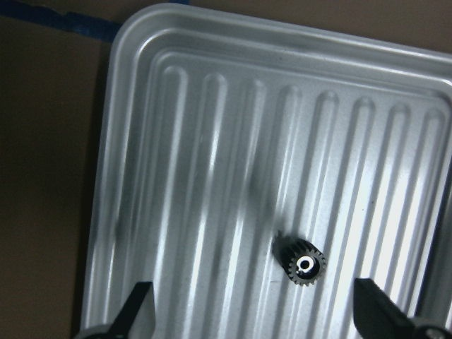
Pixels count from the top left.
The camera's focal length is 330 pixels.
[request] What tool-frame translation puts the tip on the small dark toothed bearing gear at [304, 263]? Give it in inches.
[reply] To get to the small dark toothed bearing gear at [304, 263]: 1.1 in right, 0.3 in up and 0.6 in forward.
